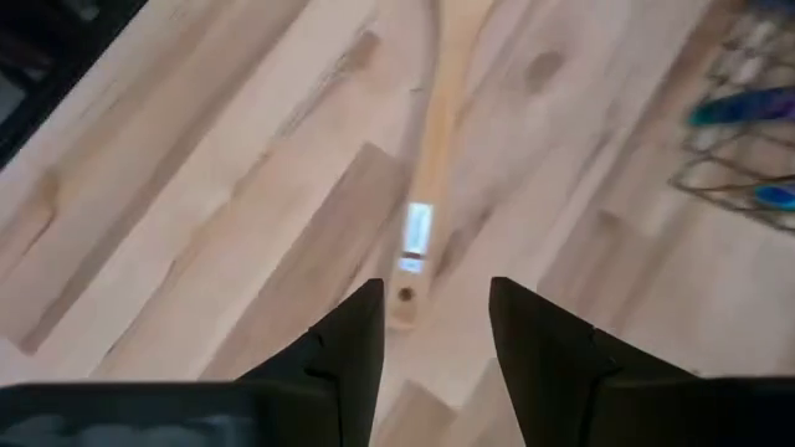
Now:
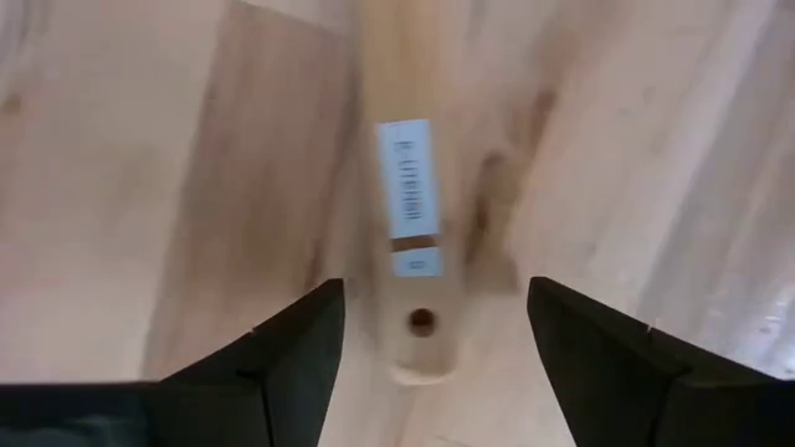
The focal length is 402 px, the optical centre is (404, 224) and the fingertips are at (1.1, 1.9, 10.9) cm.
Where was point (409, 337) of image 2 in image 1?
[398, 301]
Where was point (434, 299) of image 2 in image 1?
[415, 284]
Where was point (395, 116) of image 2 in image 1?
[420, 200]
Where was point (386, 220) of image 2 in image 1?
[403, 242]
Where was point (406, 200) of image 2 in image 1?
[414, 236]
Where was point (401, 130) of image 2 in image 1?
[420, 207]
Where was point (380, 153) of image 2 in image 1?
[409, 214]
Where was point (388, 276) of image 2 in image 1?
[396, 268]
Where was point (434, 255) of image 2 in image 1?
[419, 263]
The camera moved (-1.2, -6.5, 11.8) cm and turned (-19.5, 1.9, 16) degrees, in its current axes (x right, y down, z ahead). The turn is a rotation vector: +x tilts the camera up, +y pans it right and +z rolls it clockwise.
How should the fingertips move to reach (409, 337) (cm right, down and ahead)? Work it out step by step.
Same point in image 1: (398, 301)
Lens distortion: small
Corrected for the turn = (398, 301) rotated by (19.5, -1.9, -16) degrees = (387, 165)
Disparity in y = 165 − 337 = -172 px
Pixels from centre = 165 − 224 = -59 px
Depth = (focal length × move down − pixels from centre × move ahead) / disparity = (402 × (-6.5) − (-59) × 11.8) / (-172) = (-2613 − (-696.2)) / (-172) = -1916.8 / (-172) = 11.1 cm
Right of the camera = (x − centre x) × depth / focal length = (409 − 404) × 11.1 / 402 = 0.1 cm
Down from the camera = (y − centre y) × depth / focal length = (337 − 224) × 11.1 / 402 = 3.1 cm
Offset = (right, down, depth) − fingertips = (0.1, 3.1, 11.1) − (1.1, 1.9, 10.9) = (-1.0, 1.2, 0.2) cm
If I closed now, would that point be between the fingertips? maybe
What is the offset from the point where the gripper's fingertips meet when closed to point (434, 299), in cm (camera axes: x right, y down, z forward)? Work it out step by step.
Same point in image 1: (415, 284)
Lens distortion: small
Corrected for the turn = (415, 284) rotated by (19.5, -1.9, -16) degrees = (399, 144)
Disparity in y = 144 − 299 = -155 px
Pixels from centre = 144 − 224 = -80 px
Depth = (focal length × move down − pixels from centre × move ahead) / disparity = (402 × (-6.5) − (-80) × 11.8) / (-155) = (-2613 − (-944)) / (-155) = -1669 / (-155) = 10.8 cm
Right of the camera = (x − centre x) × depth / focal length = (434 − 404) × 10.8 / 402 = 0.8 cm
Down from the camera = (y − centre y) × depth / focal length = (299 − 224) × 10.8 / 402 = 2.0 cm
Offset = (right, down, depth) − fingertips = (0.8, 2.0, 10.8) − (1.1, 1.9, 10.9) = (-0.3, 0.1, -0.1) cm
If I closed now, would that point be between the fingertips? yes
